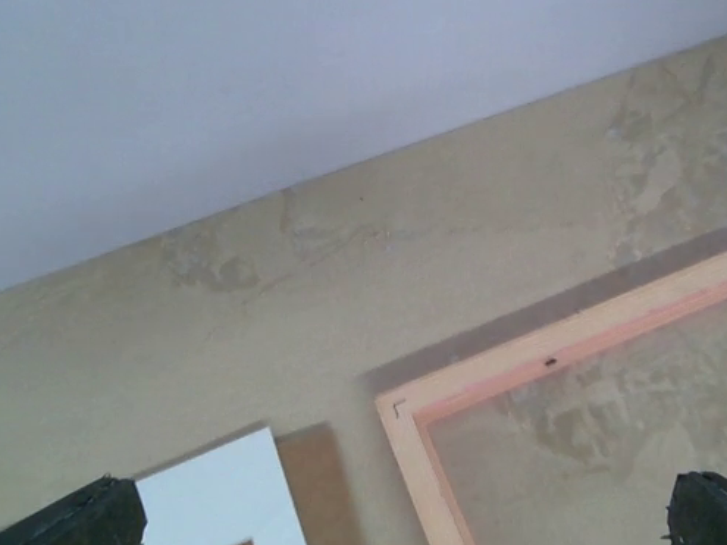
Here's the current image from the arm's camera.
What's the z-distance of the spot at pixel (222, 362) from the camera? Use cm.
33.1
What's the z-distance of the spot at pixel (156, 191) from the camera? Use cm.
34.7
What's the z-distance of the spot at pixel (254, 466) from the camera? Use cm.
29.9
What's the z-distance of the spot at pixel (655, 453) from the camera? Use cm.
27.4
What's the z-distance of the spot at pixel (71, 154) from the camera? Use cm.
30.5
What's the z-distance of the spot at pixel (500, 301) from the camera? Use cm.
32.2
